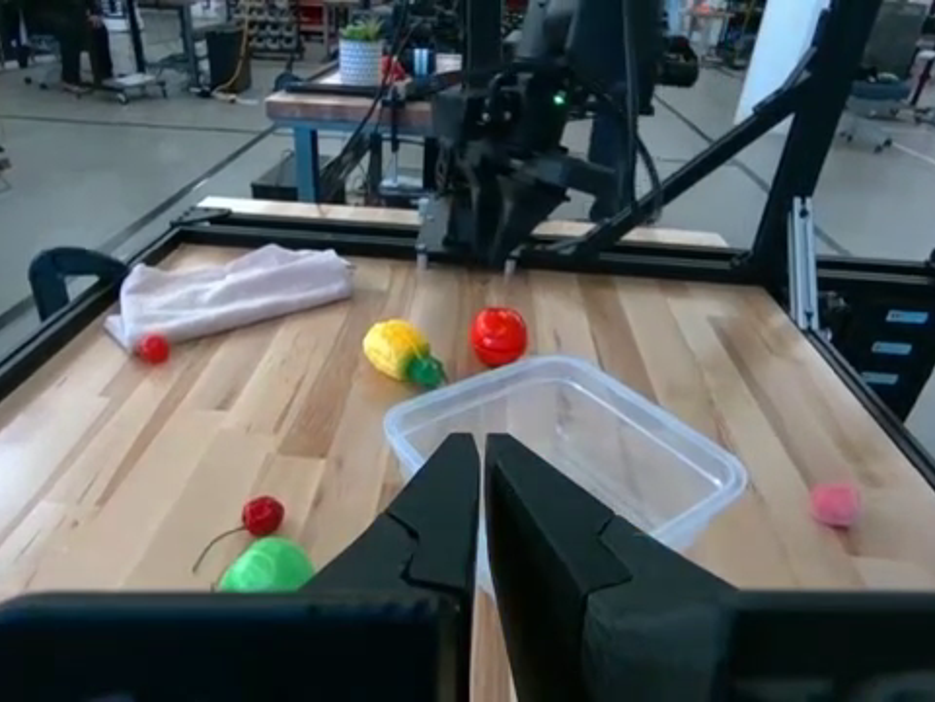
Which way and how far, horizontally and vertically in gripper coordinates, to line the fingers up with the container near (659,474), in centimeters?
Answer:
It's 14 centimeters right and 16 centimeters down.
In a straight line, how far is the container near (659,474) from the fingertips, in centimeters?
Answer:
Around 35 centimeters, I'd say.
